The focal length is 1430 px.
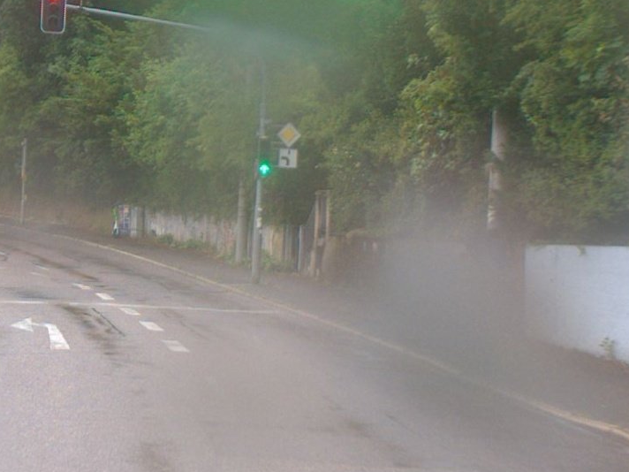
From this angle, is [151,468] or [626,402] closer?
[151,468]

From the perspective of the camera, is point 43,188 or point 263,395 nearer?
point 263,395

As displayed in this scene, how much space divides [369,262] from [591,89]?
1239 centimetres

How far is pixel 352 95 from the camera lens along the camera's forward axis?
112 feet

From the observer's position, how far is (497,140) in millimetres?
22781

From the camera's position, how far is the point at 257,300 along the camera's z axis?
99.2 ft

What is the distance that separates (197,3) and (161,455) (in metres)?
43.9

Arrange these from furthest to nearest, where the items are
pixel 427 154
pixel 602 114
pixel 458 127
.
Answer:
1. pixel 427 154
2. pixel 458 127
3. pixel 602 114

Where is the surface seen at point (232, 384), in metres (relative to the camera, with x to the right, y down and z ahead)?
(-0.88, 1.54, 15.47)

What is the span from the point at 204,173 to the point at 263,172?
28.2 feet

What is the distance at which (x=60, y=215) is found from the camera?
58.3 meters

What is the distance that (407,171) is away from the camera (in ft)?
97.2

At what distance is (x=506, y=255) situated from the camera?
2277cm

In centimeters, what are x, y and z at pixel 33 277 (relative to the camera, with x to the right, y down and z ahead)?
(-699, 99, 3504)

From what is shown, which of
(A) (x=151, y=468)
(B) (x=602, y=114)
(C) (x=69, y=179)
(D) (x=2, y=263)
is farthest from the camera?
(C) (x=69, y=179)

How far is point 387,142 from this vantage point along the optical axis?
30.8 metres

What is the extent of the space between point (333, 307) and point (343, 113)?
5291mm

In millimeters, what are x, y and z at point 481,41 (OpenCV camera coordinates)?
(2473, -2786, 21909)

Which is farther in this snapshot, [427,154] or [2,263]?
[2,263]

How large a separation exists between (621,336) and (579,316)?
134 centimetres

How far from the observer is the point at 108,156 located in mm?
49931

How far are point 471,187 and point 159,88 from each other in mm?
20188

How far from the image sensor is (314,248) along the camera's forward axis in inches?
1380
